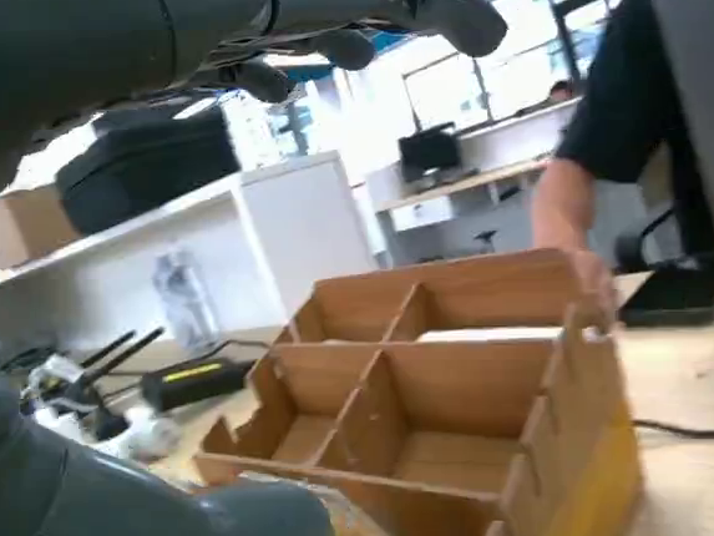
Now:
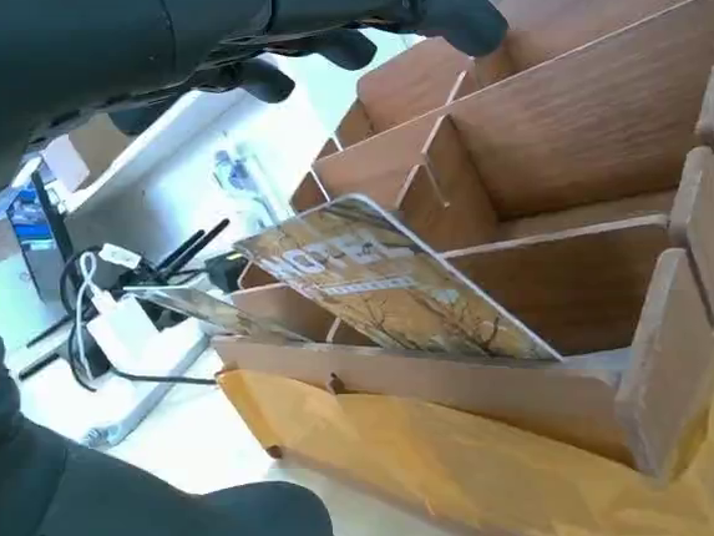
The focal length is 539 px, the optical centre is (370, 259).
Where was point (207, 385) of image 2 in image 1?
hidden
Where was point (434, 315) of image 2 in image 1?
out of view
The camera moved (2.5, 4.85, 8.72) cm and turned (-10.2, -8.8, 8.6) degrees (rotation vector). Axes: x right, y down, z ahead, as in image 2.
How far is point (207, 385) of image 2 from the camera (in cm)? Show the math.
In image 1: hidden, so can't triangulate
Depth ≈ 40.9 cm
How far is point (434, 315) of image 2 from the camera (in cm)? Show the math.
In image 1: out of view, so can't triangulate
Depth ≈ 10.4 cm
